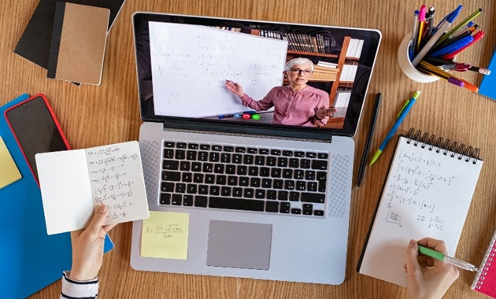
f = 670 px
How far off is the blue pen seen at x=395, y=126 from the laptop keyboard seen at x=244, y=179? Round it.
About 10 inches

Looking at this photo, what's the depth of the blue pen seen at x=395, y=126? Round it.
About 44 inches

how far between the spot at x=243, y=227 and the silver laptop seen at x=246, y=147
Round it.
About 5 inches

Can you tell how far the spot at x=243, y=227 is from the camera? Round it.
About 43 inches

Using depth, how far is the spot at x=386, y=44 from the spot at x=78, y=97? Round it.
About 20 inches

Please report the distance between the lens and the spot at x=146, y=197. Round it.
About 43 inches

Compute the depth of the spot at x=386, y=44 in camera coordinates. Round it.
About 44 inches

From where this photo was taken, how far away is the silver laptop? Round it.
About 43 inches

